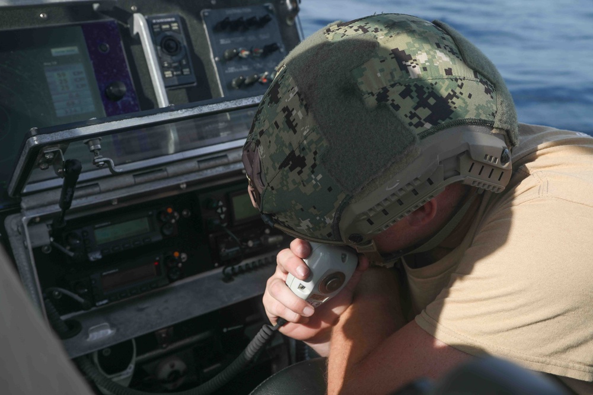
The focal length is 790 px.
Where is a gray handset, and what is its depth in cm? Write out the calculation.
Pixel: (324, 273)
Opposite edges: (299, 296), (351, 248)
Span in the image = √((351 − 299)² + (296 − 248)²) = 71 px
Real span ≈ 7.6 cm
Depth = focal length × real span ÷ span in the image = 790 × 7.6 ÷ 71 = 84.6 cm
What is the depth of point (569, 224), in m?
0.684
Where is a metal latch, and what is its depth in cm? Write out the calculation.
Pixel: (99, 157)
Opposite edges: (87, 140), (115, 174)
Span in the image = √((115 − 87)² + (174 − 140)²) = 44 px
Real span ≈ 4.9 cm
Depth = focal length × real span ÷ span in the image = 790 × 4.9 ÷ 44 = 88.0 cm
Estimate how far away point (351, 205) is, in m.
0.707
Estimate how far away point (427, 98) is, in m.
0.693
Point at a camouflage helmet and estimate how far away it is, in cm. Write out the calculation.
Pixel: (376, 127)
Opposite edges: (250, 179), (499, 75)
Span in the image = √((499 − 250)² + (179 − 75)²) = 270 px
Real span ≈ 24.2 cm
Depth = focal length × real span ÷ span in the image = 790 × 24.2 ÷ 270 = 70.8 cm
